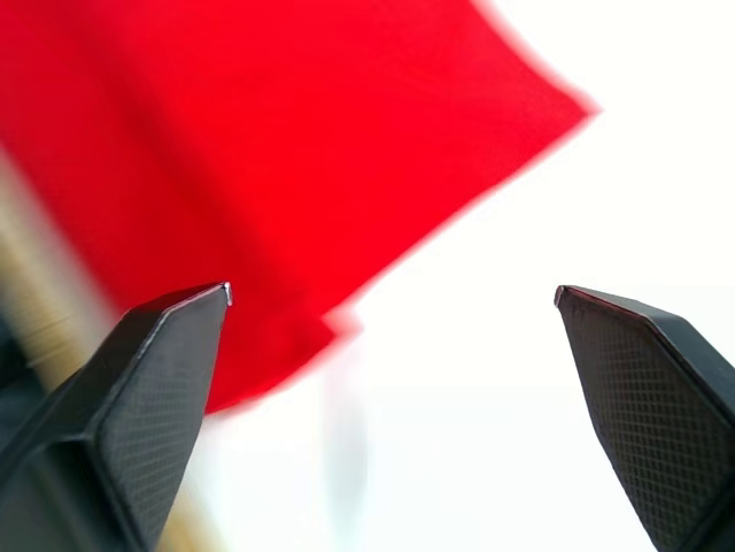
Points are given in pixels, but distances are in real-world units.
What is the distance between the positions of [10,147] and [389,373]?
163mm

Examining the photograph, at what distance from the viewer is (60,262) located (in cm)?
15.3

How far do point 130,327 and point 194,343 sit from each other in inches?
0.57

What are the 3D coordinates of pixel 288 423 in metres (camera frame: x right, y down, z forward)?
(-0.025, 0.048, 0.141)

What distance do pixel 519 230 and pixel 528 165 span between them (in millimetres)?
47

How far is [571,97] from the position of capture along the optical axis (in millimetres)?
283

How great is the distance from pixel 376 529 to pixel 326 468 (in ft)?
0.07

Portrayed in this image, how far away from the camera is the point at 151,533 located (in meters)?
0.06

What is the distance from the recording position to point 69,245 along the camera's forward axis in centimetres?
15.5

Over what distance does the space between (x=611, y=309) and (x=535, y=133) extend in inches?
7.71

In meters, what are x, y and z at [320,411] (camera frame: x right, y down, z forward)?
(-0.015, 0.045, 0.145)

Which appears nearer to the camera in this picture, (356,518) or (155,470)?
(155,470)

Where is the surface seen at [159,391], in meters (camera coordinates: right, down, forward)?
(-0.031, 0.018, 0.066)

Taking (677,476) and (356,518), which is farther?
(356,518)

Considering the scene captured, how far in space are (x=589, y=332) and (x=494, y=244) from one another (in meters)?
0.12

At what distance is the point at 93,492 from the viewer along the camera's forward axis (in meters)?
0.06

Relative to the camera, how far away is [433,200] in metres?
0.20

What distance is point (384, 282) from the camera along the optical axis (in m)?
0.18

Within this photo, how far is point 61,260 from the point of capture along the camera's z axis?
0.503 feet

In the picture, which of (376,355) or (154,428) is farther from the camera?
(376,355)

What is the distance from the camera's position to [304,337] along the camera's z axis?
0.510ft
